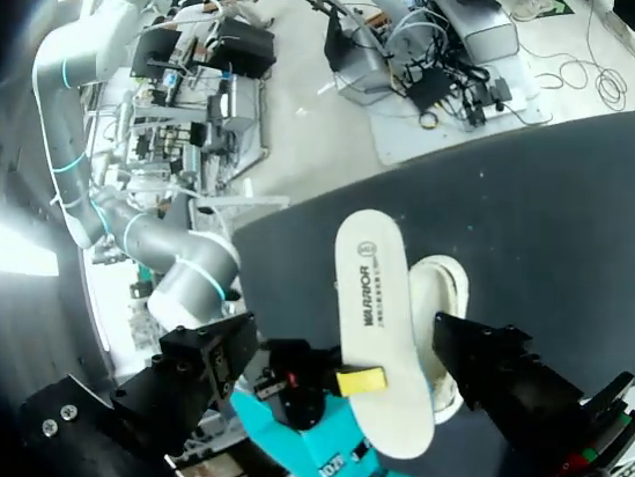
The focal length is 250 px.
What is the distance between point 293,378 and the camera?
0.719ft

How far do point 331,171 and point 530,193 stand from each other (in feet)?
4.05

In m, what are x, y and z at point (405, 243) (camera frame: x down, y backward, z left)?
(0.008, -0.326, -0.122)

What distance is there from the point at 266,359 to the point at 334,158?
1.26 m

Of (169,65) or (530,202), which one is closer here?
(530,202)

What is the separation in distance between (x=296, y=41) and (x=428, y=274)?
2.05m

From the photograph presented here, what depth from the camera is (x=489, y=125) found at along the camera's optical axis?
0.68m

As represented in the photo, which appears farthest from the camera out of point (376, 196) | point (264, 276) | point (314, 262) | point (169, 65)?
point (169, 65)

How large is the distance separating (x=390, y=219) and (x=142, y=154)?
12.245ft

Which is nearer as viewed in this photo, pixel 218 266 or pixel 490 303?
pixel 490 303

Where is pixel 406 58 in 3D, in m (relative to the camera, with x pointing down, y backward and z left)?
(-0.707, -0.720, -0.329)

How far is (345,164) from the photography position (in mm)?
1293

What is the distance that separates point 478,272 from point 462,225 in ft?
0.21

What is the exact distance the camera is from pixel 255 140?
5.953ft

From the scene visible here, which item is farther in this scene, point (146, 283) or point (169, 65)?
point (146, 283)

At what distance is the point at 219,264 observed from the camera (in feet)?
1.16

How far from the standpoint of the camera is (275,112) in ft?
5.61

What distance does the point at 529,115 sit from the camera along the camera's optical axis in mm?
551

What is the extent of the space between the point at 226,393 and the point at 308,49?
6.455ft

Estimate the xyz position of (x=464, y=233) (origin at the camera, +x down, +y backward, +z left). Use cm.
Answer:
(-0.6, -26.4, -18.1)

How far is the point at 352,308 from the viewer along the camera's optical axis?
20.5 centimetres

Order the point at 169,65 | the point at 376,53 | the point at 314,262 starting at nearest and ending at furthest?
the point at 314,262
the point at 376,53
the point at 169,65

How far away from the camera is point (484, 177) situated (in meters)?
0.24
